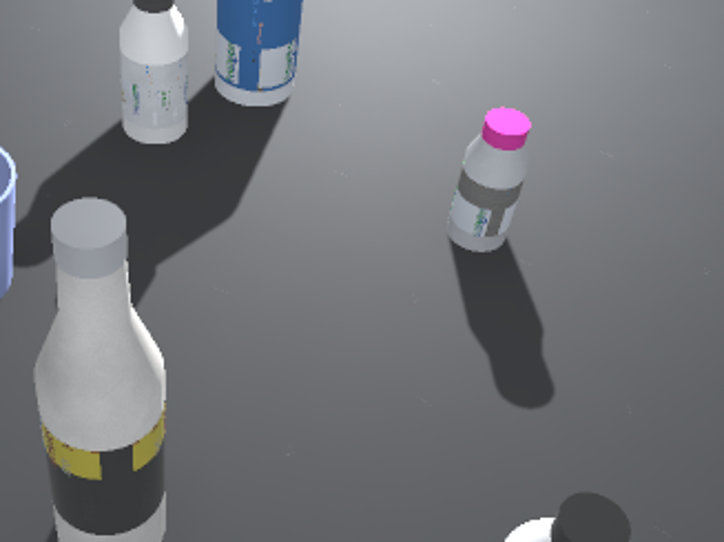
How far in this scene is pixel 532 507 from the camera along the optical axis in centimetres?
62.4

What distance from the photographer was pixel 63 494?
1.671 feet

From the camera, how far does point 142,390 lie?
0.46 meters

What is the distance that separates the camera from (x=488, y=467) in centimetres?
64.0

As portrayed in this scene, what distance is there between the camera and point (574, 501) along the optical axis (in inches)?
17.77
